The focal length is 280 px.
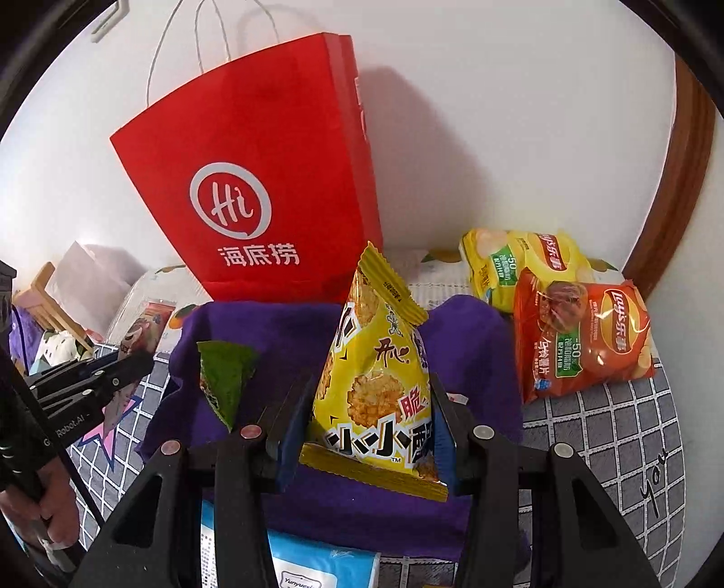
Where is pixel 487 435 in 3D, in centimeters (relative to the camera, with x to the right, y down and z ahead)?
(3.6, 3.8, 7.2)

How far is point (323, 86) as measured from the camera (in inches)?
5.22

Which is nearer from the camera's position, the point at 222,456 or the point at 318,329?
the point at 222,456

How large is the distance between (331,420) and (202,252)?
0.863ft

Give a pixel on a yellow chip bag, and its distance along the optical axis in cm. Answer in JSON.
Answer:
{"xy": [521, 263], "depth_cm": 25.5}

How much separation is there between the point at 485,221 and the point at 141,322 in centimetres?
39.0

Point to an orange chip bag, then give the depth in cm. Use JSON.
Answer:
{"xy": [584, 339], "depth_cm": 19.3}

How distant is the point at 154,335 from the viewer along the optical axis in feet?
0.522

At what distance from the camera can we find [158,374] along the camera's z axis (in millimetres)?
280

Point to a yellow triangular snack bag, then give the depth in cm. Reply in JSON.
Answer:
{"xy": [376, 376], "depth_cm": 8.6}

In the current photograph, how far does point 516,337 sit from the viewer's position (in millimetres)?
224

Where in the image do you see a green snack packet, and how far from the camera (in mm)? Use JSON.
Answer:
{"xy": [226, 376], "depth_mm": 231}

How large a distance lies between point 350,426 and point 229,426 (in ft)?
0.695

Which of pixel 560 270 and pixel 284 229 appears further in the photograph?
pixel 560 270

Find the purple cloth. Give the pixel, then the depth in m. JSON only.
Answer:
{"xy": [281, 335], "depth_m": 0.283}

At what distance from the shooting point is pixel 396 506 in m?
0.178

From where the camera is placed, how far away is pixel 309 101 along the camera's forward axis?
0.141m

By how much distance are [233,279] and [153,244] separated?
275mm

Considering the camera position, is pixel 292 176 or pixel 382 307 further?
pixel 292 176

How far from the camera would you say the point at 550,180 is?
271 mm

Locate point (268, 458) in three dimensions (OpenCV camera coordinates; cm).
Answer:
(-2.9, 4.3, 6.8)

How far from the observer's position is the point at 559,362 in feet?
0.655

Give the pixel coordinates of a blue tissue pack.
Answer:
[317, 566]
